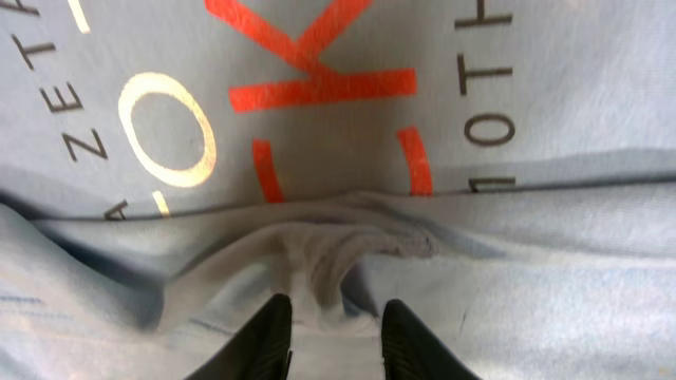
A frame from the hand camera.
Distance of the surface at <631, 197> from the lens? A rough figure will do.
99 mm

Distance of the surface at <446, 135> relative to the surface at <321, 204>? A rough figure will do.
45 mm

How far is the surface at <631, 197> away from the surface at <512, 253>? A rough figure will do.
36 mm

